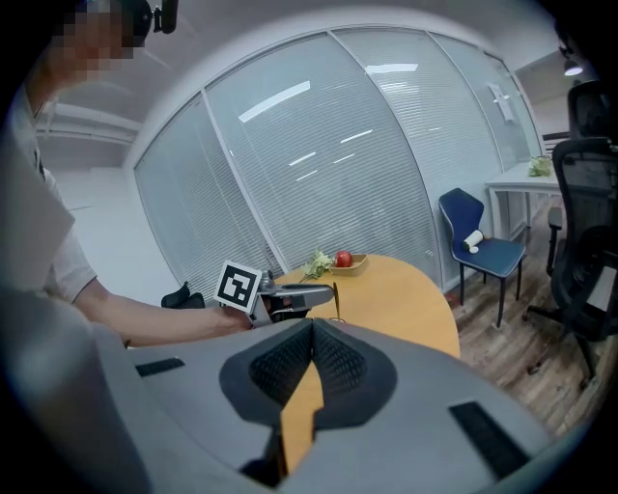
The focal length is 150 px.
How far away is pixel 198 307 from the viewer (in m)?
0.932

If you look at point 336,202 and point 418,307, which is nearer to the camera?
point 418,307

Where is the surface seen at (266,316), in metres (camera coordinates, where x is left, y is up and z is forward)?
(0.063, -0.100, 0.191)

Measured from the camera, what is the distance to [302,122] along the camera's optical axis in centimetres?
73.0

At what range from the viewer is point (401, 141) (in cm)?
71.5

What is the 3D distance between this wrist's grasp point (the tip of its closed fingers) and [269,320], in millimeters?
113

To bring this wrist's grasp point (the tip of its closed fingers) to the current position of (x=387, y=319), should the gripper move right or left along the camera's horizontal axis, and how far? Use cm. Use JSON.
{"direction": "right", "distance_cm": 19.0}

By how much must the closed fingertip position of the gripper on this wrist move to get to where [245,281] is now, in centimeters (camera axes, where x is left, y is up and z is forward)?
(8.6, 0.4, 8.7)

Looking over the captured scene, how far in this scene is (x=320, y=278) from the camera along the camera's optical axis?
0.685m

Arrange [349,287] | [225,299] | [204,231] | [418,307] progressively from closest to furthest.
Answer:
[225,299], [418,307], [349,287], [204,231]

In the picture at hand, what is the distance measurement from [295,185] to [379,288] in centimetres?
72.0

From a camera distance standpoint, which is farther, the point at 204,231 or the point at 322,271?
the point at 204,231

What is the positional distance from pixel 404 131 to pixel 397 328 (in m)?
1.081

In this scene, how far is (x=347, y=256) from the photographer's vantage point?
618mm

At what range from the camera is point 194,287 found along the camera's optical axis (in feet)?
3.660

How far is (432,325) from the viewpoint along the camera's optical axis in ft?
0.749

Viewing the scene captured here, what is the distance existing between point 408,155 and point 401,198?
0.943 feet

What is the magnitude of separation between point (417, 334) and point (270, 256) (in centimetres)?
91.0

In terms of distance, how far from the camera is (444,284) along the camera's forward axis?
937 mm

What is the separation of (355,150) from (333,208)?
0.382 meters

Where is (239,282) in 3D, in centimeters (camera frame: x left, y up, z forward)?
(10.2, -5.0, 19.2)

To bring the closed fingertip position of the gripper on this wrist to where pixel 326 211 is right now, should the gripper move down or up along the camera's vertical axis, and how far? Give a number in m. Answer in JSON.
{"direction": "up", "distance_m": 0.267}

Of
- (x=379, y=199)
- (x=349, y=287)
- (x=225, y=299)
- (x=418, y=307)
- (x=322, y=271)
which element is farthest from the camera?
(x=379, y=199)

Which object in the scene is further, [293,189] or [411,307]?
[293,189]

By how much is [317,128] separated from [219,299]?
0.979m

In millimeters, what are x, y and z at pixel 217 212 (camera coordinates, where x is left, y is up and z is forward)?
(669, 243, 922)

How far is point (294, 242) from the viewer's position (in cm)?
93.8
